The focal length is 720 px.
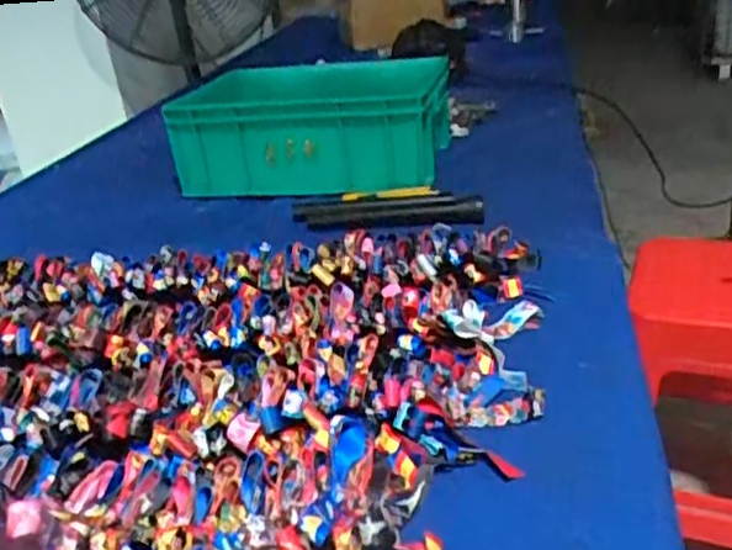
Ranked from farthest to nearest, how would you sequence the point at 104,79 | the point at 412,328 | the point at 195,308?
the point at 104,79 → the point at 195,308 → the point at 412,328

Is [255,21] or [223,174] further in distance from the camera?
[255,21]

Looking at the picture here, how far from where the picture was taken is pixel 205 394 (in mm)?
599

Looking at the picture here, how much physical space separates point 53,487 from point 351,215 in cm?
54.6

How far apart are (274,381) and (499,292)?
0.28 m

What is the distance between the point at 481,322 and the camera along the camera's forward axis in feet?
2.28

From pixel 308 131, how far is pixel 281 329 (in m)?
0.39

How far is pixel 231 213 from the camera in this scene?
1075 mm

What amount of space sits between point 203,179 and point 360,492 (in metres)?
0.69

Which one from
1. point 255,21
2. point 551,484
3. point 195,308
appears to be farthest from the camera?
point 255,21

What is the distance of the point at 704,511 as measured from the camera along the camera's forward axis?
1.17 meters

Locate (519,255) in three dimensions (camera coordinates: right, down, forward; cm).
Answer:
(17.3, -2.2, 81.5)

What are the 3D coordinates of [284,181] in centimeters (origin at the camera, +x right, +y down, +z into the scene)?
(-12.2, -13.8, 107.5)

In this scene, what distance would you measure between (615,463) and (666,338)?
0.57 meters

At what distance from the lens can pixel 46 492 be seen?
526 millimetres

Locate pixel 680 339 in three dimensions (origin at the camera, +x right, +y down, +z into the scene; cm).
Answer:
(46.8, 9.6, 107.6)

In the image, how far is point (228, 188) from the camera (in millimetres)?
1085

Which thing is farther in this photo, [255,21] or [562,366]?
[255,21]

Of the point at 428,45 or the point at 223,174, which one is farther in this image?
the point at 428,45

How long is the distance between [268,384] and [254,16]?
154.5 centimetres

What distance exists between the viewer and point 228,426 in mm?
551

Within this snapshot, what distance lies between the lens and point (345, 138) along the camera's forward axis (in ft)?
3.44

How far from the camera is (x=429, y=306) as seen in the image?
0.72 meters
